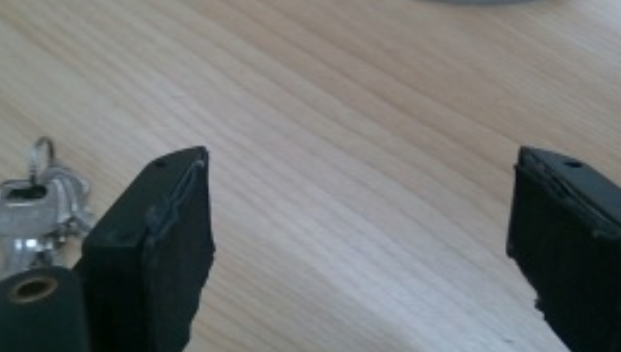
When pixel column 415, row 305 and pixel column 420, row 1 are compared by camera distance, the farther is pixel column 420, row 1.
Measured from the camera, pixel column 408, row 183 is 18.8 cm away.
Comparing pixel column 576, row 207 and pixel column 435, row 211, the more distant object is pixel column 435, row 211.
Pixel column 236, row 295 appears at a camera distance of 17.2 cm.
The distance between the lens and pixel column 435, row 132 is 19.6 cm.
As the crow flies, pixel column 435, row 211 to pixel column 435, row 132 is 3.2 cm.
